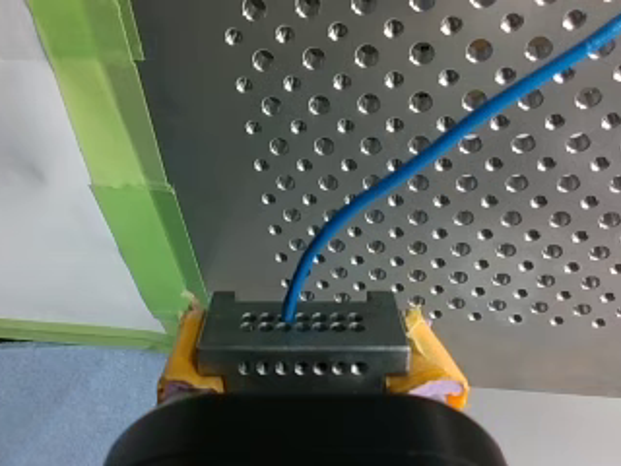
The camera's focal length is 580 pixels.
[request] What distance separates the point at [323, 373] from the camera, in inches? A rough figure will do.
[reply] Approximately 4 inches.
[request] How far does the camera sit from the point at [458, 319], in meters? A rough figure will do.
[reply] Approximately 0.32 meters.
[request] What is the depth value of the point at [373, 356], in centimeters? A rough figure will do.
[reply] Approximately 11 centimeters.
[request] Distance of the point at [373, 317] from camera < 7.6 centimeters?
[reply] No.
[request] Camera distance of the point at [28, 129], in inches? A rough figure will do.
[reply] Approximately 11 inches.
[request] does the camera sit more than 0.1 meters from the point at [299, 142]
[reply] Yes.
